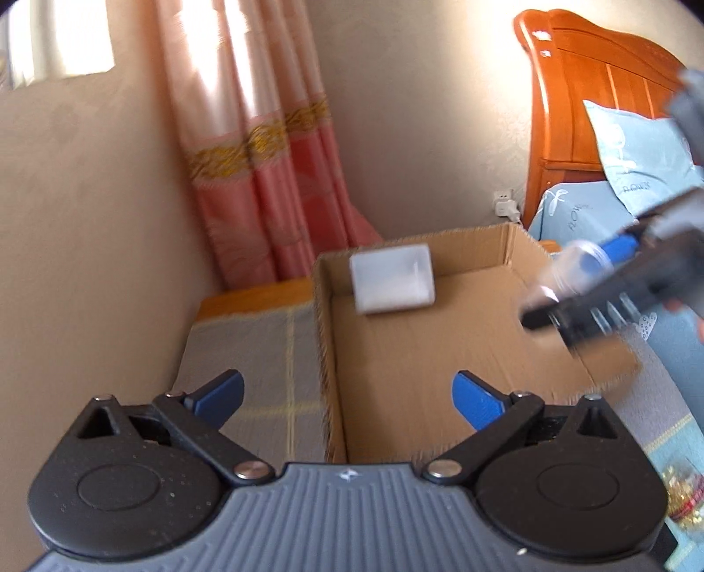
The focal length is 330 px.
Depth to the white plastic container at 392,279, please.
Somewhere near 328 mm.
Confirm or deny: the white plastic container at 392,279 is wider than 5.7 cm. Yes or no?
yes
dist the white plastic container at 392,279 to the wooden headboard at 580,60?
Roughly 1112 mm.
